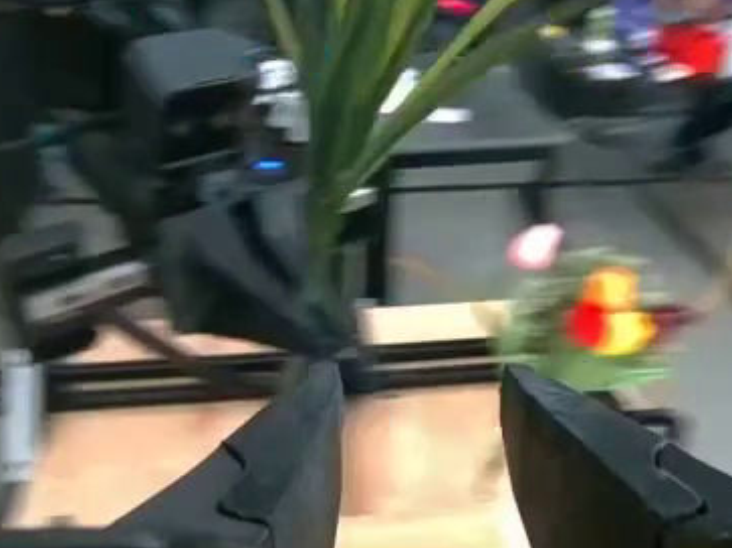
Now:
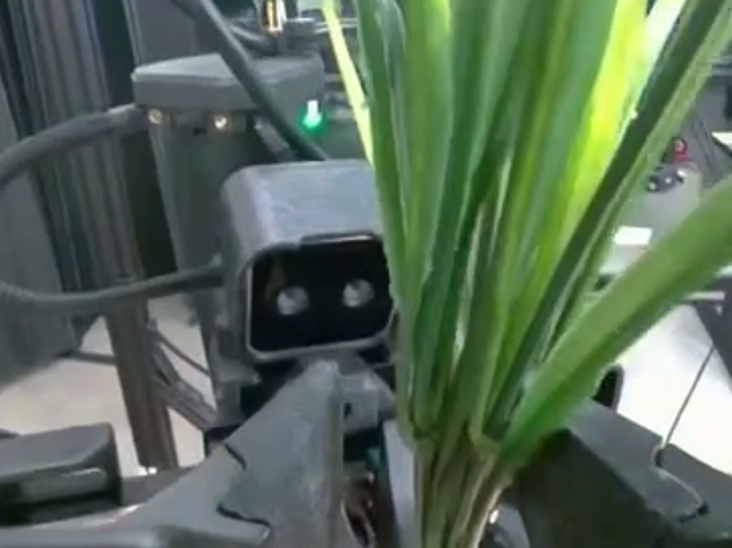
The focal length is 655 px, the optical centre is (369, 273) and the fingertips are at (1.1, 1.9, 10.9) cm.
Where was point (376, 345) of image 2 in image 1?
[235, 152]
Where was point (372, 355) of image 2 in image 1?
[233, 158]
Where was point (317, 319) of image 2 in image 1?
[198, 139]
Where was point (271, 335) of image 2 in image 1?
[173, 151]
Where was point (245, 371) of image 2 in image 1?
[156, 179]
